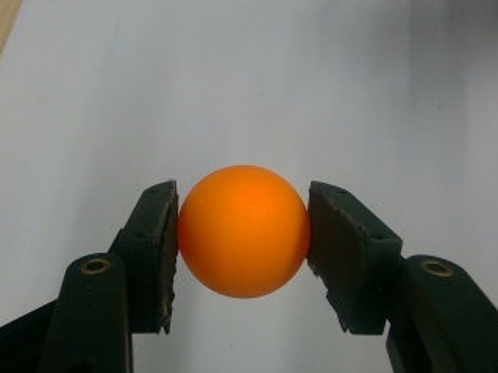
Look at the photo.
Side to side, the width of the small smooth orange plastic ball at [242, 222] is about 0.034 m.
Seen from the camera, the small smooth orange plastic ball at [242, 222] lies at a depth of 0.080 m.
